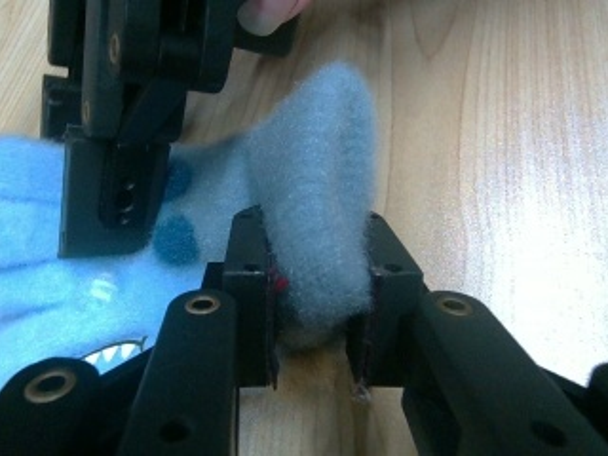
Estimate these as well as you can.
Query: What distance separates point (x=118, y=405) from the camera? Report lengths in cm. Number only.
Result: 6.1
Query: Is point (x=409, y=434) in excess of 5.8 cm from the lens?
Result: yes
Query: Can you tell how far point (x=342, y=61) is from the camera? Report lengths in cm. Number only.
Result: 15.2
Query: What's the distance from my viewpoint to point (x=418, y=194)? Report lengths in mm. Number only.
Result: 124
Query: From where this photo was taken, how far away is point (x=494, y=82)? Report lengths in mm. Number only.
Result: 137
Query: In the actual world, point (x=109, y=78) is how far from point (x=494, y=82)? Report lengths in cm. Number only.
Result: 11.6
